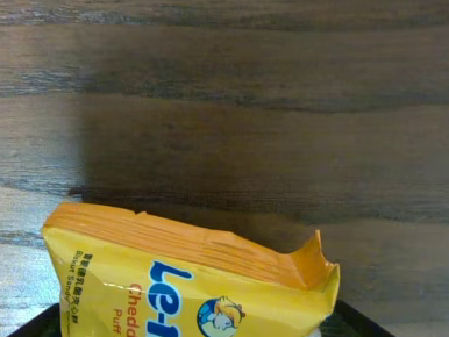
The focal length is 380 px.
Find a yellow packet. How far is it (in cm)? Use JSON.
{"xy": [192, 307], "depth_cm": 7.1}
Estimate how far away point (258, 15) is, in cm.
7.9
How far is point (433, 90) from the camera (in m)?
0.082
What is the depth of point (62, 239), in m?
0.080
